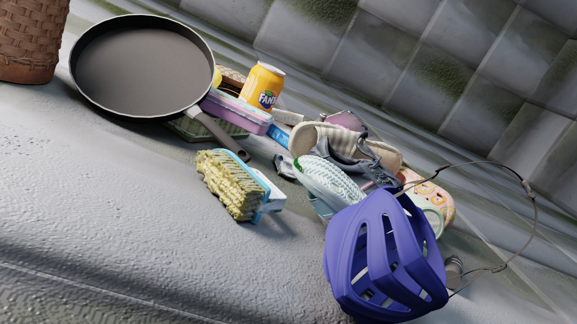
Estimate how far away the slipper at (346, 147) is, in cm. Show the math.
Edges: (289, 137), (402, 156)
Real size parallel to the image plane ≈ 24.4 cm
Apparent size = √((402 - 289)² + (156 - 137)²) = 115 px
Focal length ≈ 410 px
Distance from the camera = focal length · real size / apparent size = 410 · 24.4 / 115 = 87.0 cm
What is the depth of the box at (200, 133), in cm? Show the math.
Edges: (163, 123), (250, 133)
Real size parallel to the image plane ≈ 16.5 cm
Apparent size = √((250 - 163)² + (133 - 123)²) = 88 px
Distance from the camera = focal length · real size / apparent size = 410 · 16.5 / 88 = 76.9 cm
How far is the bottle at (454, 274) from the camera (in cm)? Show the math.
Edges: (452, 254), (455, 288)
Real size parallel to the image plane ≈ 5.8 cm
Apparent size = √((455 - 452)² + (288 - 254)²) = 34 px
Distance from the camera = focal length · real size / apparent size = 410 · 5.8 / 34 = 69.9 cm
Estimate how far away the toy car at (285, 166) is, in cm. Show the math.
Edges: (274, 155), (295, 179)
Real size parallel to the image plane ≈ 6.1 cm
Apparent size = √((295 - 274)² + (179 - 155)²) = 32 px
Distance from the camera = focal length · real size / apparent size = 410 · 6.1 / 32 = 78.2 cm
